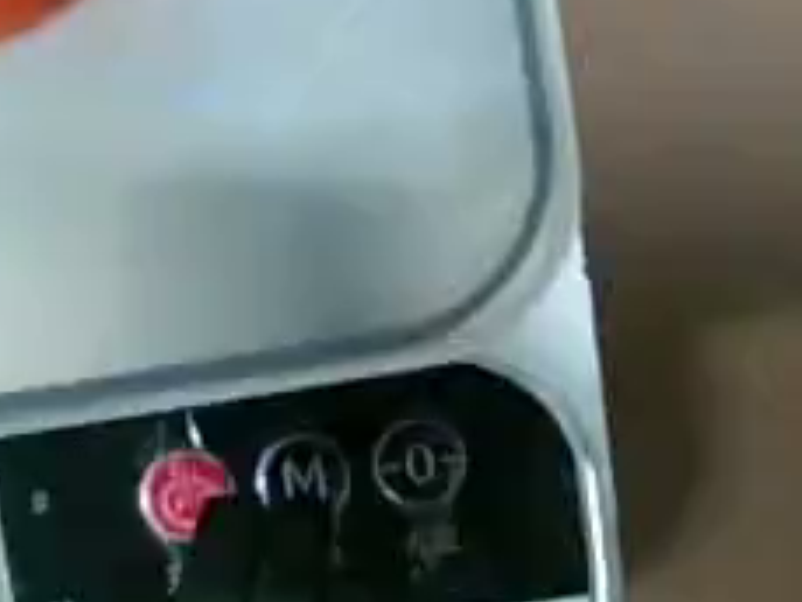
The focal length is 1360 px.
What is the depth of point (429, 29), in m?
0.155
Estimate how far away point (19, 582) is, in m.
0.171
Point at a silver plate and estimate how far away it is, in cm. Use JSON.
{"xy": [278, 166], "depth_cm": 15.6}
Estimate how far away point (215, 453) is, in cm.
17.1
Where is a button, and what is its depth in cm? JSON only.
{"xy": [418, 460], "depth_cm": 17.3}
